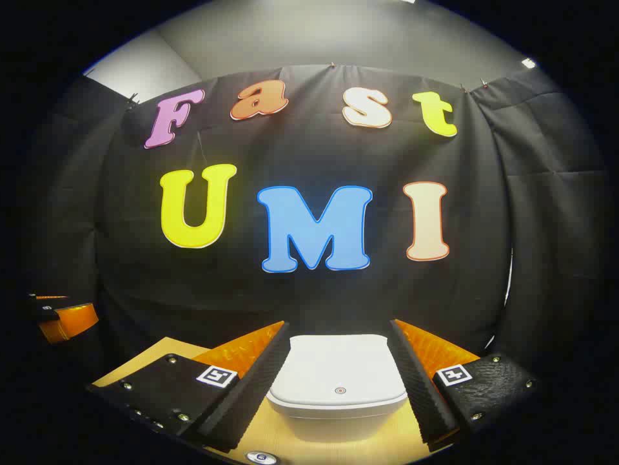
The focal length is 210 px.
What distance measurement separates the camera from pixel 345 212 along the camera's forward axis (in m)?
0.603

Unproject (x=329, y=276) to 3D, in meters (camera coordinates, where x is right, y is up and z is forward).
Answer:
(0.058, -0.151, 0.611)

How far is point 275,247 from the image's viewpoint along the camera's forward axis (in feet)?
1.995

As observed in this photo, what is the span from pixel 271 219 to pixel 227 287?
28.8 centimetres

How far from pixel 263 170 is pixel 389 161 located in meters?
0.396

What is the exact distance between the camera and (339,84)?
58.3 cm

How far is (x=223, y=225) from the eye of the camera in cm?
60.5

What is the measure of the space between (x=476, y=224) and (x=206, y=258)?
944mm

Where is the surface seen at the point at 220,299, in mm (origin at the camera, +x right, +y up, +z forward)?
(-304, -245, 616)

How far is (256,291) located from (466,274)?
73.9cm

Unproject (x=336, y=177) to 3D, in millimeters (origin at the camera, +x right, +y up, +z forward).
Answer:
(77, 189, 601)

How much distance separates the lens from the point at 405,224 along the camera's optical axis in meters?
0.599

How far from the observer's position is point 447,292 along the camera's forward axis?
1.969 feet

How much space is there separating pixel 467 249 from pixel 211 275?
0.889m

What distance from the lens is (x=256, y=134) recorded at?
59.8 cm

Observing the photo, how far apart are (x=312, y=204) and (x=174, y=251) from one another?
50.9 cm

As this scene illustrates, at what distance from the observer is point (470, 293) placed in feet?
1.907

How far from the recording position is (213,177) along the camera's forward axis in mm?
600
